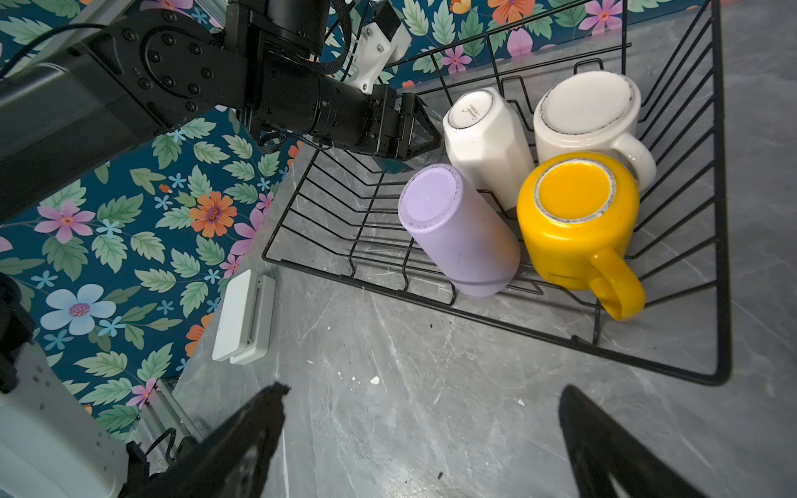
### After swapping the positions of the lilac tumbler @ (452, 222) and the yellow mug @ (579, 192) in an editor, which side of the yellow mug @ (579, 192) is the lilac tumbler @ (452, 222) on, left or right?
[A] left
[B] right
B

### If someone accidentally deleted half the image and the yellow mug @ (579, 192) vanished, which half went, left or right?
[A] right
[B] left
A

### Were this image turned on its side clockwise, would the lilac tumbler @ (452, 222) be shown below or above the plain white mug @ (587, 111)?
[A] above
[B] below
A

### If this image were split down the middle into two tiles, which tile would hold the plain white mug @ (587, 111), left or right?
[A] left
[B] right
B

